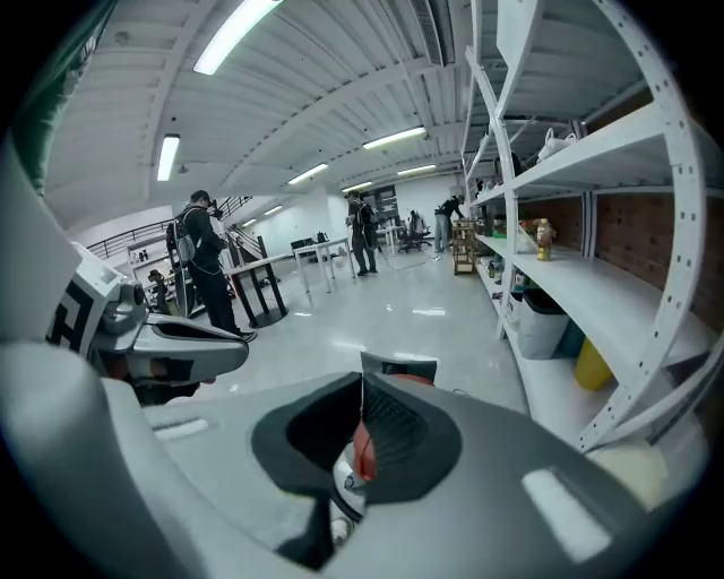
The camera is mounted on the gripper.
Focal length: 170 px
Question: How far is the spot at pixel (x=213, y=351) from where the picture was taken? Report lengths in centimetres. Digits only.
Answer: 11.0

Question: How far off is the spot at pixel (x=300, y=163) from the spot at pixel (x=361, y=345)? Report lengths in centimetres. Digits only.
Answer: 456.5

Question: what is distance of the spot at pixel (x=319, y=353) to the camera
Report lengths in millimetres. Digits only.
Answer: 1292

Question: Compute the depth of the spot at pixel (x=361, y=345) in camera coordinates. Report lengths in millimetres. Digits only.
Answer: 1312

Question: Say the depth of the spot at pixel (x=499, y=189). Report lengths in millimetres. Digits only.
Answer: 851

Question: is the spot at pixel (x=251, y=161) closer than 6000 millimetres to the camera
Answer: Yes.

